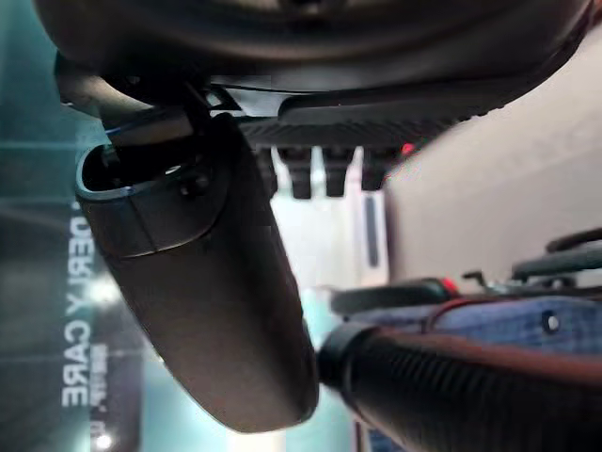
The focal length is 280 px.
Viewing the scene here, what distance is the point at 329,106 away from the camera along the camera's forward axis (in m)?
0.060

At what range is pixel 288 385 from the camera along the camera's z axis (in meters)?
0.081

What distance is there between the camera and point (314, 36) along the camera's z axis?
0.045 m

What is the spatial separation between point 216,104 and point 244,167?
15 millimetres

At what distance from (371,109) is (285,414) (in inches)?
3.37

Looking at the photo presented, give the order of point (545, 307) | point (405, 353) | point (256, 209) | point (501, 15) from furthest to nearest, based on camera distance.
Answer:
1. point (545, 307)
2. point (405, 353)
3. point (256, 209)
4. point (501, 15)

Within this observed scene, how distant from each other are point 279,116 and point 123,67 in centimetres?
3.1

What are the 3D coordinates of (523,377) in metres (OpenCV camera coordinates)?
(0.054, 0.034, 0.068)

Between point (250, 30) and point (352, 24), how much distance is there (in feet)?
0.052

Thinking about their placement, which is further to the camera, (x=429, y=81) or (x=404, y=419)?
(x=404, y=419)

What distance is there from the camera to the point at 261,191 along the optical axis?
6.6cm

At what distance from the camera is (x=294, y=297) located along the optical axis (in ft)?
0.256

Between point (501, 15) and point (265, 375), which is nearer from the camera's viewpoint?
point (501, 15)

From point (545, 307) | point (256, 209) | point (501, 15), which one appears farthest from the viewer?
point (545, 307)

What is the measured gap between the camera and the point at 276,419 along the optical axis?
0.274 feet

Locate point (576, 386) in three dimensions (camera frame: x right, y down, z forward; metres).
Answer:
(0.062, 0.034, 0.063)

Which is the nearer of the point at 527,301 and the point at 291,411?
the point at 291,411

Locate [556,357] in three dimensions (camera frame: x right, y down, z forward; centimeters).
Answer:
(6.4, 3.1, 7.1)

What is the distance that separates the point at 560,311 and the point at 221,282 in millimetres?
264

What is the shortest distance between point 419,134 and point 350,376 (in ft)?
0.270

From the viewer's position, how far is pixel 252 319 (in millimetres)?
68

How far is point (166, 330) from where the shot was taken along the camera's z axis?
65 millimetres

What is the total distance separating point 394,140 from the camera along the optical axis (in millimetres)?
78
